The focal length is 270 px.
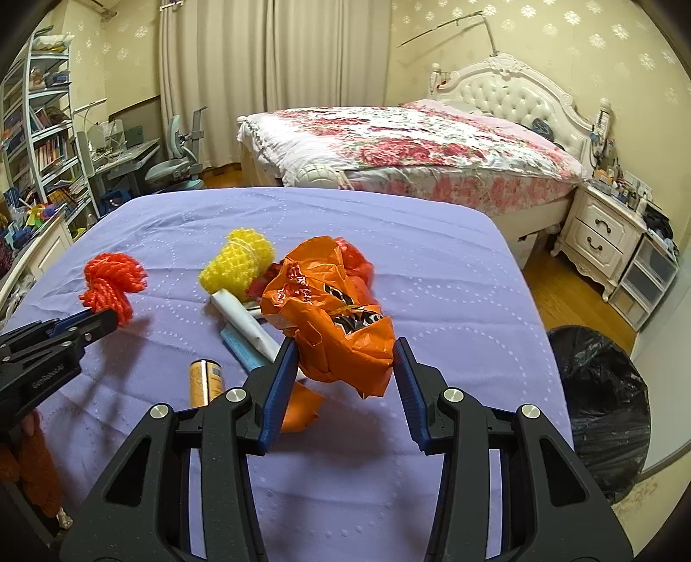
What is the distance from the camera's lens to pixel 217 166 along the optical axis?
240.5 cm

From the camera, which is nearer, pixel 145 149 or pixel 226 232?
pixel 226 232

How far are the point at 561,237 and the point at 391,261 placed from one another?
1.704m

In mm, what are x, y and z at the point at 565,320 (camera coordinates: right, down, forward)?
(1107, 207, 996)

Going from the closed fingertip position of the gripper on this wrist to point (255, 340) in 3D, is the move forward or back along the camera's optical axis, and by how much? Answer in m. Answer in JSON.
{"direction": "forward", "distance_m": 0.044}

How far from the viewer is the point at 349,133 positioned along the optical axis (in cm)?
73.5

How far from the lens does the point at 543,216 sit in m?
1.087

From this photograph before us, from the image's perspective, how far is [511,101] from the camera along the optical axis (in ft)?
4.896

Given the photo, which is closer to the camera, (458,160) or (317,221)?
(317,221)

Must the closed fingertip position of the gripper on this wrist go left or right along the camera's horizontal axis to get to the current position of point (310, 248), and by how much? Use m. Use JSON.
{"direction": "left", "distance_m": 0.022}

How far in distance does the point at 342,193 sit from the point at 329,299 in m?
0.315

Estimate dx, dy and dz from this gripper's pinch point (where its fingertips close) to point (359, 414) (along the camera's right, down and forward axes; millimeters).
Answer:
(7, 48, 22)

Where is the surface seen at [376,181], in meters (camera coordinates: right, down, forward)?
(0.069, -0.224, 0.581)

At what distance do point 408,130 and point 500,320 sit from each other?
3.024 feet

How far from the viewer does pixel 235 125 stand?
2204mm

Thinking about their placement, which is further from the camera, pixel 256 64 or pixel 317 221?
pixel 256 64

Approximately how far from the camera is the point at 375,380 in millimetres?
110

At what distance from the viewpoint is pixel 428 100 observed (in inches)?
76.74

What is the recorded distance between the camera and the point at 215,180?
7.578 feet

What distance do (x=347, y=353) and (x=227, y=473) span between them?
0.070 meters

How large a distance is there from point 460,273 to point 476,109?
7.590 ft

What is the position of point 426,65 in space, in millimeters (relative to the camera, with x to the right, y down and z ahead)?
(902, -2411, 2194)

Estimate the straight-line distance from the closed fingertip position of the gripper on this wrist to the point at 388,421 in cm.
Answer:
6.0

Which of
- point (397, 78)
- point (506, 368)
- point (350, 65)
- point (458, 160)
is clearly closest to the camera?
point (506, 368)

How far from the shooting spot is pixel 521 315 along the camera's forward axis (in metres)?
0.210

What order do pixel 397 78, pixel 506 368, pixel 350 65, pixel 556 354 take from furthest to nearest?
1. pixel 397 78
2. pixel 350 65
3. pixel 556 354
4. pixel 506 368

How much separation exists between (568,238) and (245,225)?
179.9cm
